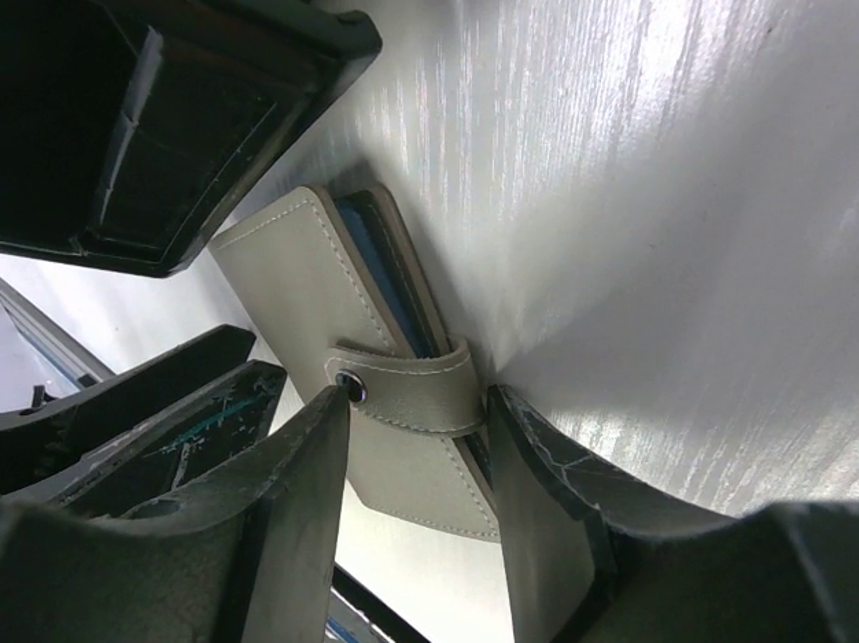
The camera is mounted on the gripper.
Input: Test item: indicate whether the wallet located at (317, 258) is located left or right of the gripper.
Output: Left
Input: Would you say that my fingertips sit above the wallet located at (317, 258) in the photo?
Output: No
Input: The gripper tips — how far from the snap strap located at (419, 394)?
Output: Roughly 1 mm
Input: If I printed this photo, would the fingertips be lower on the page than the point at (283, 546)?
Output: No
